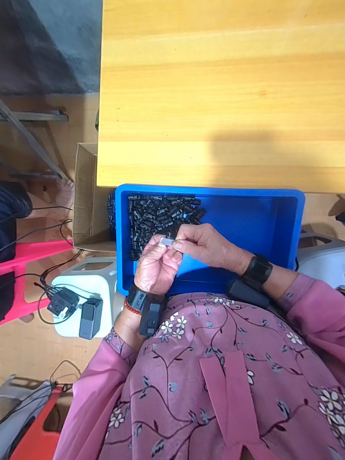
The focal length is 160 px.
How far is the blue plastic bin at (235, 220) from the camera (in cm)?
37.2
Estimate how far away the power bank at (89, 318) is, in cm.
61.2
